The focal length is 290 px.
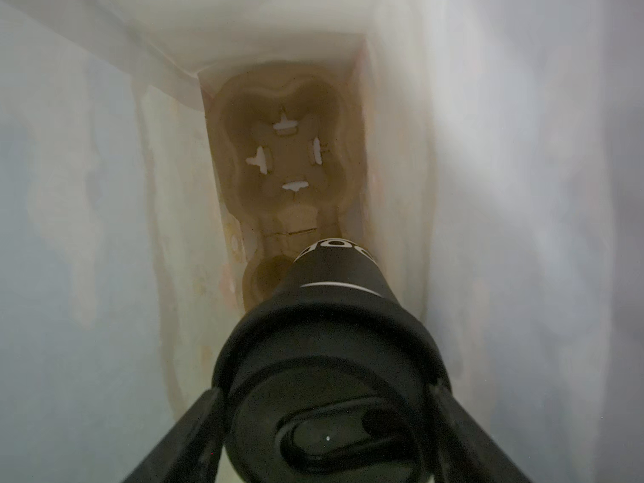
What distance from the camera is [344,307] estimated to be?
0.09 metres

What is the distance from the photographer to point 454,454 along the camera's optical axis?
74mm

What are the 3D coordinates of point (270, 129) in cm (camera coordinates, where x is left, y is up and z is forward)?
(4.1, 8.4, 22.8)

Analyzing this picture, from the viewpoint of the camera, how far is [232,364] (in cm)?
9.2

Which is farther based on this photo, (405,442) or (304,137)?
(304,137)

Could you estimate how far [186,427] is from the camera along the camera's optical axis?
0.248 ft

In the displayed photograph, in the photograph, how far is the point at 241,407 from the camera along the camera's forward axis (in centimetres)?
8.3

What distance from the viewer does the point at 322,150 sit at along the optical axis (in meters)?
0.24

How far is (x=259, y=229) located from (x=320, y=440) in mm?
164

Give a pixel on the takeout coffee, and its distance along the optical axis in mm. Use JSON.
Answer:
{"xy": [329, 341], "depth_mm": 81}

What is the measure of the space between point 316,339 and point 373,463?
4.2 cm

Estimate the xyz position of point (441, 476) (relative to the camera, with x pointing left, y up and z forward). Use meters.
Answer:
(-0.034, -0.063, 0.083)

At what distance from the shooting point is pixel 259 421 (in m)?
0.09

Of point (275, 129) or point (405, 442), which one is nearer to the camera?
point (405, 442)

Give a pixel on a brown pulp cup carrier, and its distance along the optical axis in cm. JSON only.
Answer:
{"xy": [285, 154], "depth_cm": 24.2}

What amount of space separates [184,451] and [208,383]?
115 mm

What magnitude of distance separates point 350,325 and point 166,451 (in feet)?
0.17

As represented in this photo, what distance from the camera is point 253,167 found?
0.772ft
